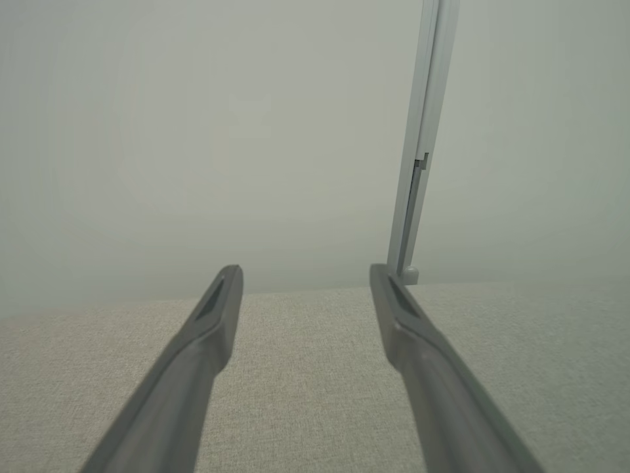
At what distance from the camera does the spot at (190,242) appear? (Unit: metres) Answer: 0.634
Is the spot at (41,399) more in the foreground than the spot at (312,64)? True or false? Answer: true
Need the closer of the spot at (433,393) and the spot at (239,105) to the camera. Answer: spot at (433,393)
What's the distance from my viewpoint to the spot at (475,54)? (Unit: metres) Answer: 0.609
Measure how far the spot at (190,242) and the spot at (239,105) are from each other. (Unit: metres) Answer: 0.274
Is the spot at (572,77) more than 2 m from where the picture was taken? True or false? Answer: false
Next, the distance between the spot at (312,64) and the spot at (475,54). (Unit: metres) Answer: 0.315
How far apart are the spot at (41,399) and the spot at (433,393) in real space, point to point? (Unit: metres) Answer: 0.315
